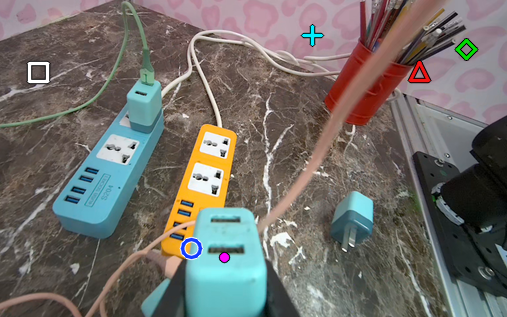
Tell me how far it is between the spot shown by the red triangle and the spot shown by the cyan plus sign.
252 millimeters
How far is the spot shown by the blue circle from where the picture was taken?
77 millimeters
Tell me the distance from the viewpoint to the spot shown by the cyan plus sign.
552 millimeters
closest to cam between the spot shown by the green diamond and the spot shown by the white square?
the spot shown by the white square
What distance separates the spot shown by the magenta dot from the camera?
74 millimeters
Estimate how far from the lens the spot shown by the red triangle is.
554 millimeters
